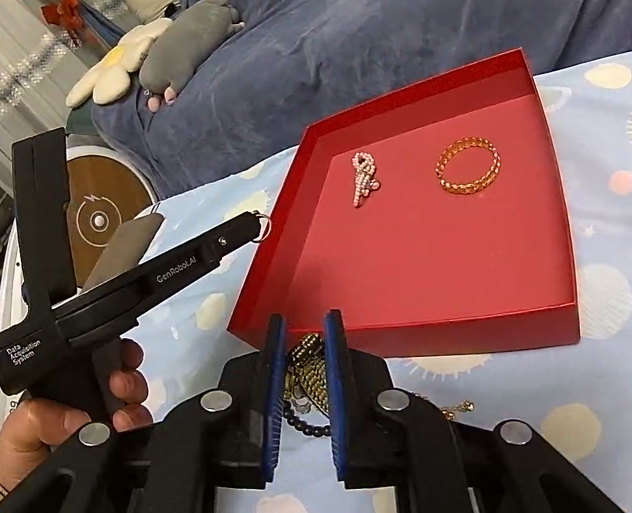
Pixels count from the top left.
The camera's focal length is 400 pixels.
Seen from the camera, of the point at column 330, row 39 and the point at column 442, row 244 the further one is the point at column 330, row 39.
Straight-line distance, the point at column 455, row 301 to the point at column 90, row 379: 0.22 m.
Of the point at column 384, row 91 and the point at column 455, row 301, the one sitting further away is the point at column 384, row 91.
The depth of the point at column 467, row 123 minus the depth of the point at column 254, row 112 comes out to -0.65 m.
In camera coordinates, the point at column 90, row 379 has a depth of 0.17 m.
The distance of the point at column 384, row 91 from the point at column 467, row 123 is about 0.52 m.
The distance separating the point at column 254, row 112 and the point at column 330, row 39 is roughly 0.30 m.
